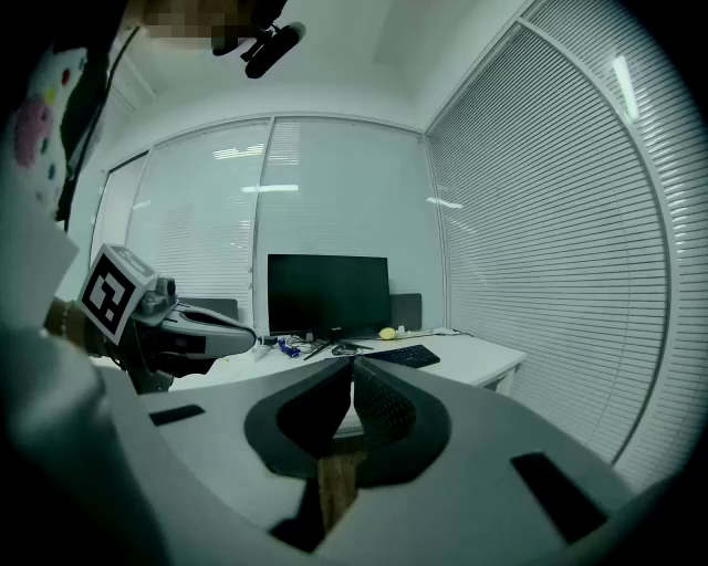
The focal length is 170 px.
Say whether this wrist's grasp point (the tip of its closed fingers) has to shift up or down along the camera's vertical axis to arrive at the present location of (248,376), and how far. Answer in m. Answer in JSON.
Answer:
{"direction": "down", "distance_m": 0.304}

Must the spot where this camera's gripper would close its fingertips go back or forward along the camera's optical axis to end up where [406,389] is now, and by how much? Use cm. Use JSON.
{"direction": "back", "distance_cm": 4.1}

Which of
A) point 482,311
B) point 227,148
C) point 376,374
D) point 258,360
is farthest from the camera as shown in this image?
point 227,148

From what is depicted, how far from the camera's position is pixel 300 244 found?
0.977 meters

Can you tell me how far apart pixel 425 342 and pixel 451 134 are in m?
1.431

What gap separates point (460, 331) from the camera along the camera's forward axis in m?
0.959

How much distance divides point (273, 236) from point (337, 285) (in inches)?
20.69

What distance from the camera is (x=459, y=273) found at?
3.271 ft

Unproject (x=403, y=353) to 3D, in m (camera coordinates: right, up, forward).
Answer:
(0.207, -0.319, 0.665)

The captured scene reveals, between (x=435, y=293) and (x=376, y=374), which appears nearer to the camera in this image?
(x=376, y=374)

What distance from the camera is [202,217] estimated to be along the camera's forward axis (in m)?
0.850

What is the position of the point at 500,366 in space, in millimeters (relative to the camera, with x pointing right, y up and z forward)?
(554, -335, 473)

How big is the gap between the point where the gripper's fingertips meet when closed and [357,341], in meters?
0.853

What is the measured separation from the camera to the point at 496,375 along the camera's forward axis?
44.7 centimetres

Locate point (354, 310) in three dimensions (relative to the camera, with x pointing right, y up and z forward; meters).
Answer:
(-0.001, -0.160, 0.837)

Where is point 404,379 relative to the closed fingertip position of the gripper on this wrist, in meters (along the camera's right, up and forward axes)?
(0.032, 0.003, -0.033)

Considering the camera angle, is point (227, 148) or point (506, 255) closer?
point (506, 255)

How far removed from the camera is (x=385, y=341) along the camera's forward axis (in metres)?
0.903

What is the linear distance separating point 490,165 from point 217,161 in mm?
1775

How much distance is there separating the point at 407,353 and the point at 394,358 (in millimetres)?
78

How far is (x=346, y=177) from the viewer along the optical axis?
103.9 centimetres

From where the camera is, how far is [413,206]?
1110mm

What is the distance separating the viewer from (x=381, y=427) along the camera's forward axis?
0.071 m

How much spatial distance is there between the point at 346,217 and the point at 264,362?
91.5 cm

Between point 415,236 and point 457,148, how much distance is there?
703 millimetres

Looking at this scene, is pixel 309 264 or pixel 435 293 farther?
pixel 435 293

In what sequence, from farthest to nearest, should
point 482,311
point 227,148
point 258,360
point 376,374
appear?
point 227,148 → point 482,311 → point 258,360 → point 376,374
